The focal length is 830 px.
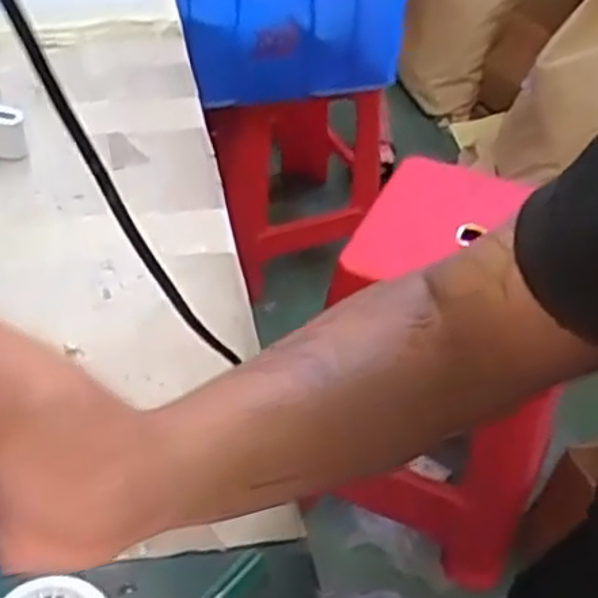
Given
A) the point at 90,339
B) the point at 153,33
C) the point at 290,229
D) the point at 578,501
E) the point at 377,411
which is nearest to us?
the point at 377,411

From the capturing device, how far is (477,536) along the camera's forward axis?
1289 millimetres

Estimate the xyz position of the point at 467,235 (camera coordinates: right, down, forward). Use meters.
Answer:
(0.217, -0.082, 1.113)

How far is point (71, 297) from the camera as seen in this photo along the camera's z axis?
58.7cm

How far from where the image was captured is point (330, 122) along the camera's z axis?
1.869 meters

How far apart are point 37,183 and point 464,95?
68.98 inches

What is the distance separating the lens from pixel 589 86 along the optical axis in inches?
66.20

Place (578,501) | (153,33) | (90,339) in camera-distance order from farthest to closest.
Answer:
(578,501)
(153,33)
(90,339)

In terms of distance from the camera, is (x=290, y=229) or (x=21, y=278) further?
(x=290, y=229)

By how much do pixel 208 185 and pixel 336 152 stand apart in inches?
50.54

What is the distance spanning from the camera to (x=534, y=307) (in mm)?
391

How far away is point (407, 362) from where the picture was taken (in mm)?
395

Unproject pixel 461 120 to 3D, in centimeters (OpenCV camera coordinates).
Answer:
(42.5, -47.2, 227.3)

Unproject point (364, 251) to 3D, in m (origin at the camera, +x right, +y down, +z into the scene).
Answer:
(0.081, -0.060, 1.079)

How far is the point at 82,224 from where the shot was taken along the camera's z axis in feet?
2.124

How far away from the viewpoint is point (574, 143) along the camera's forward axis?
168.6 centimetres

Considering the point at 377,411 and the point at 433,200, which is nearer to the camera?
the point at 377,411

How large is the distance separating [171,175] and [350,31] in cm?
70.6

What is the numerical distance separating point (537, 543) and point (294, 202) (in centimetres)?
100.0

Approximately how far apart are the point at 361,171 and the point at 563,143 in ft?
1.307

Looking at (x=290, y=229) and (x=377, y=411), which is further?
(x=290, y=229)

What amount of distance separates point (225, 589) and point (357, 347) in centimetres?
15.0

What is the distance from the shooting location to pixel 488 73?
2254 millimetres
